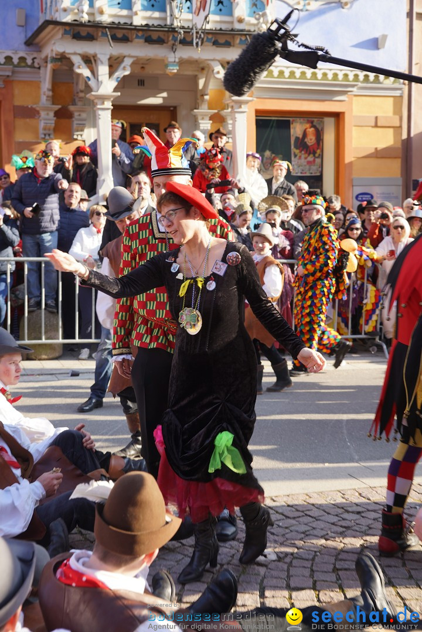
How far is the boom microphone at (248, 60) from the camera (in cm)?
376.0
